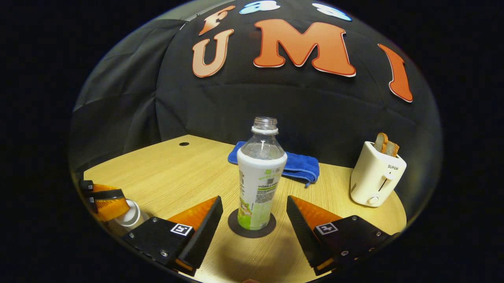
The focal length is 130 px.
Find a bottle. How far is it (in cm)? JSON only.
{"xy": [261, 155], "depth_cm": 11.5}
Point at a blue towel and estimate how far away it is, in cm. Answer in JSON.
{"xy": [301, 165], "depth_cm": 33.4}
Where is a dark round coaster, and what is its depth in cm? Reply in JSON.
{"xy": [245, 233], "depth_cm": 16.0}
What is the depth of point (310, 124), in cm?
37.6
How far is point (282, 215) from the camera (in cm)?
21.0
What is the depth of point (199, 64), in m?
0.439
